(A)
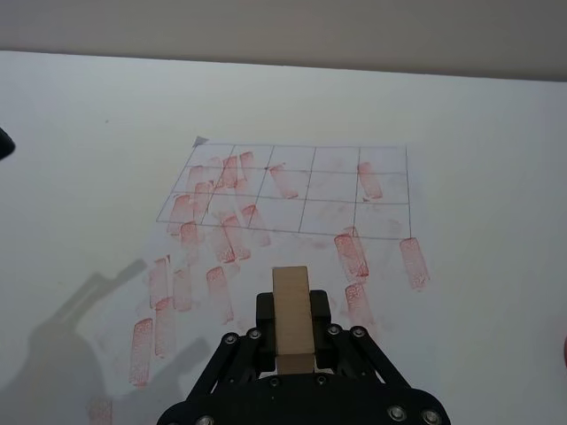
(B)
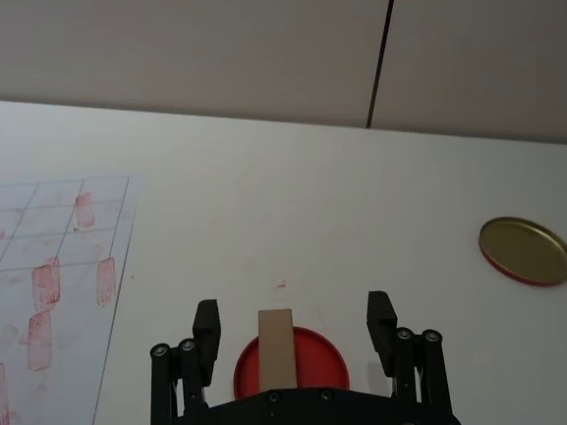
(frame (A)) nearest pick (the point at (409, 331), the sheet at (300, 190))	point at (409, 331)
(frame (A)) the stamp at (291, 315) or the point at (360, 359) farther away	stamp at (291, 315)
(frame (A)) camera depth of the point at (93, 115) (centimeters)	37.6
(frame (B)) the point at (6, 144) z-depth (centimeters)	35.3
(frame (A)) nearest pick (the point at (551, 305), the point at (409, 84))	point at (551, 305)
